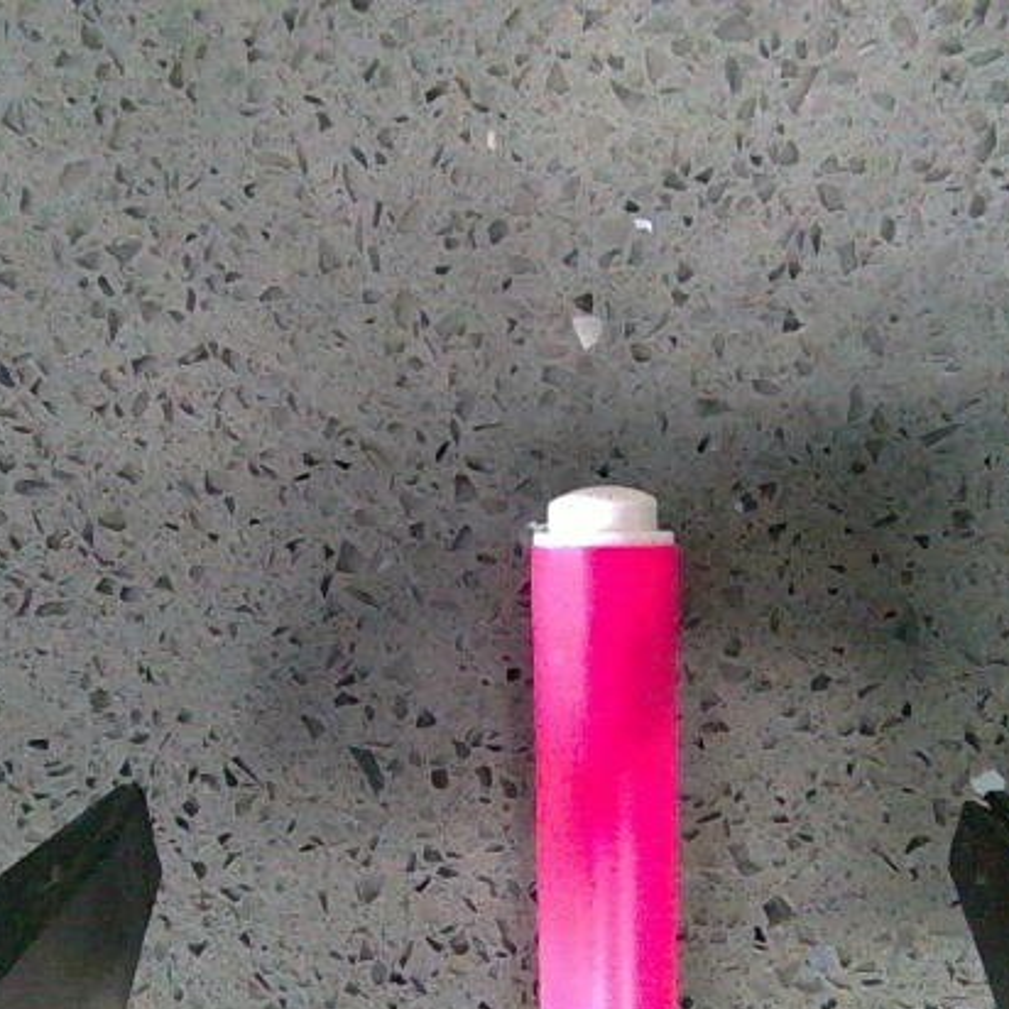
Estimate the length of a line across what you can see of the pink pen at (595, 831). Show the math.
Physical size ≈ 1.5 cm
Opposite edges: (537, 831), (677, 831)
Size in the image = 677 - 537 = 140 px
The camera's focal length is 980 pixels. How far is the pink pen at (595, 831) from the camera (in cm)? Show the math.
Distance from the camera = focal length * physical size / size in the image = 980 * 1.5 / 140 = 10.5 cm
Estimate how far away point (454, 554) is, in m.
0.112
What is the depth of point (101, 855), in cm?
8.8
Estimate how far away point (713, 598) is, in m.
0.110
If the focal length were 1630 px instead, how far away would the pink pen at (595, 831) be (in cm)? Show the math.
Distance from the camera = focal length * physical size / size in the image = 1630 * 1.5 / 140 = 17.5 cm
